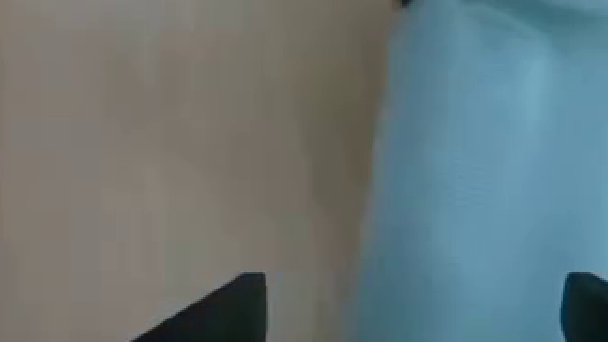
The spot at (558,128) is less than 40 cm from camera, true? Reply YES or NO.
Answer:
YES
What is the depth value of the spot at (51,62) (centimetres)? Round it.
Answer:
17 cm
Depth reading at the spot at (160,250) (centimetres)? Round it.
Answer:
16 cm
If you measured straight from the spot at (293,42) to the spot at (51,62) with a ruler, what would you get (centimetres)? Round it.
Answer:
7 cm
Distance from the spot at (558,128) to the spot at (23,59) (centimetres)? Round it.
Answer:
15 cm
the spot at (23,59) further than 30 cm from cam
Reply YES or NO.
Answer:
NO
